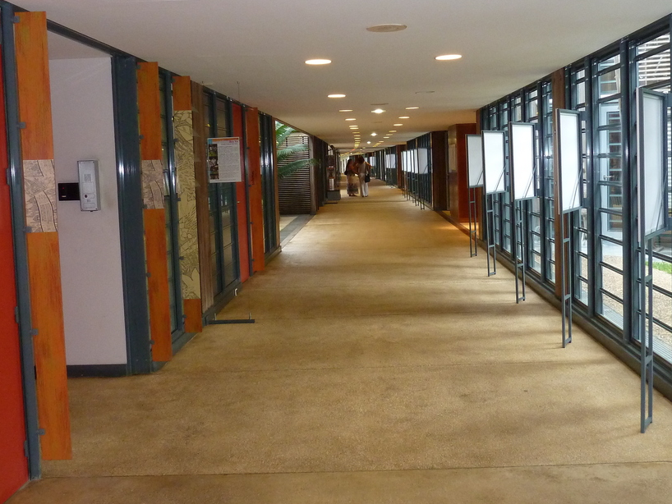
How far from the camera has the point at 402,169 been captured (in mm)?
32533

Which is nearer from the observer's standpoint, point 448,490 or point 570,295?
point 448,490

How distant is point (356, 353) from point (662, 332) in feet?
7.75

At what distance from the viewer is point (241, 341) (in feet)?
20.4

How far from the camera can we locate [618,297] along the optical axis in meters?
5.60

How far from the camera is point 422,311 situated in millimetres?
7076

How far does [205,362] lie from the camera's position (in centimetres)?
562

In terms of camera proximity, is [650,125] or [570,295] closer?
[650,125]

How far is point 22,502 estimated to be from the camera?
3.44 metres

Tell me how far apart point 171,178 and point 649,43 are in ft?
12.7

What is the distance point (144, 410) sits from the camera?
4.63m

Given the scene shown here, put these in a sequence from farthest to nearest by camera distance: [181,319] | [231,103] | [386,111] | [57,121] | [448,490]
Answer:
[386,111]
[231,103]
[181,319]
[57,121]
[448,490]

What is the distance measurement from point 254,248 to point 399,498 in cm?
690

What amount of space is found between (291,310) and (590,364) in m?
3.23

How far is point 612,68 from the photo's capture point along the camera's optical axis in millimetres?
5389

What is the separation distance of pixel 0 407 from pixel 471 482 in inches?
87.4

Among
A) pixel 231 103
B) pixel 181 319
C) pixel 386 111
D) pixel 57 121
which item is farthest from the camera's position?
pixel 386 111

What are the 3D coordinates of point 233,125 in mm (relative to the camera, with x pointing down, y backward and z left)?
(-1574, -8728, 1263)

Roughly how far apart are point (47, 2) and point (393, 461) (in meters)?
2.85

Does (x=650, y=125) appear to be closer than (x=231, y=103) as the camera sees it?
Yes

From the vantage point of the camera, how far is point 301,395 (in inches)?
187

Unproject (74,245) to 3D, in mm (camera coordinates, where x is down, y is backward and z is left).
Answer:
(-57, -5308, 1925)

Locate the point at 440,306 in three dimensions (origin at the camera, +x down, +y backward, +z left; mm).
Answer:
(561, -7279, -1083)
